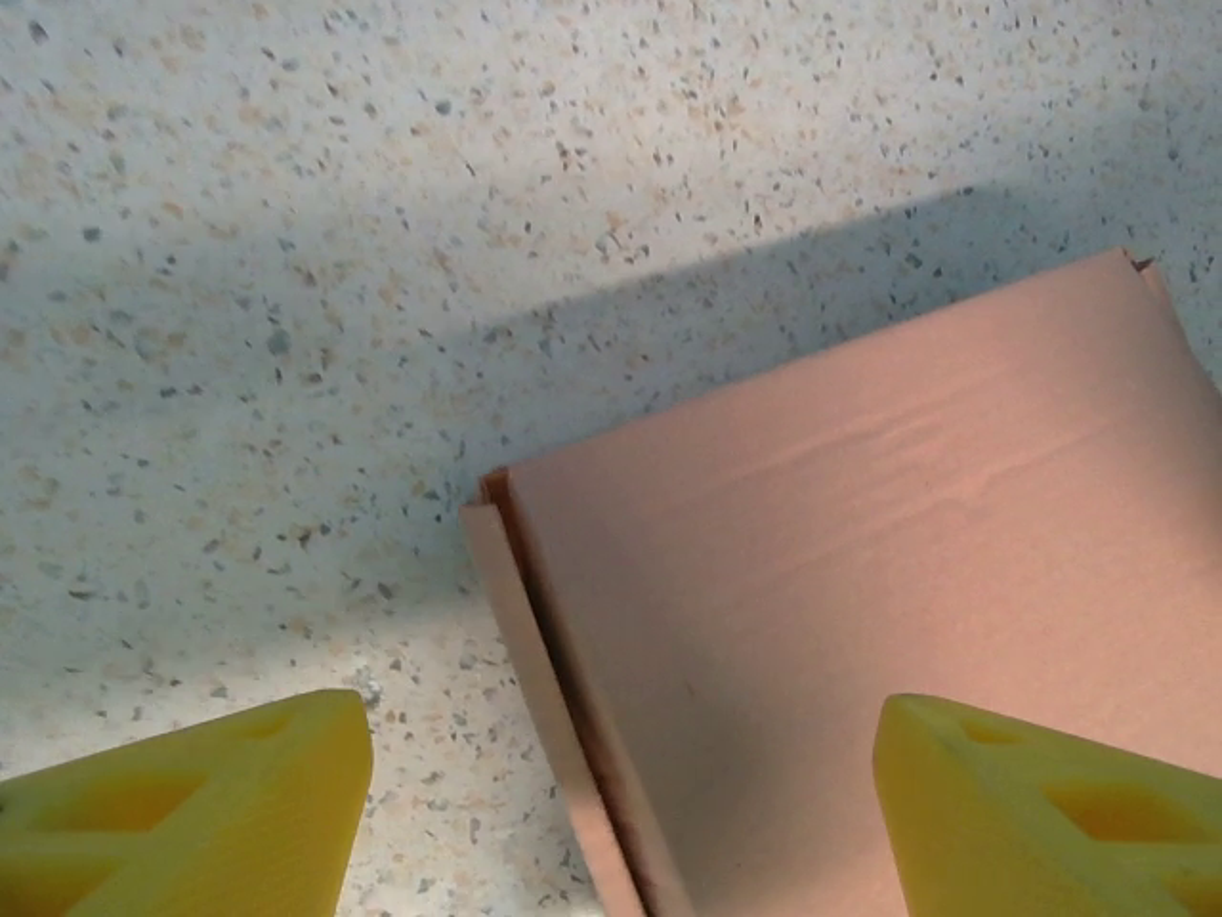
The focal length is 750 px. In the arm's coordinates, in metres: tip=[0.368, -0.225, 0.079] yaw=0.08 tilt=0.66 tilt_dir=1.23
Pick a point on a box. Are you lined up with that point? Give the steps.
Box: pixel (961, 505)
Spot straight below the gripper: (575, 695)
Error right in the image ≈ 0.071 m
Error up in the image ≈ 0.031 m
Image right, in the arm's axes = (cos(yaw), sin(yaw)) = (cos(0.08), sin(0.08)) = (0.997, 0.080)
Image up, in the arm's axes = (-sin(yaw), cos(yaw)) = (-0.080, 0.997)
Move = error right · image right + error up · image up = 0.071 · (0.997, 0.080) + 0.031 · (-0.080, 0.997) = (0.068, 0.037) m
Target = tip + move = (0.368, -0.225) + (0.068, 0.037) = (0.436, -0.188) m
Distance to move = √(0.068² + 0.037²) = 0.077 m
Lined up (within 0.02 m)? 0.077 ≥ 0.02, so no
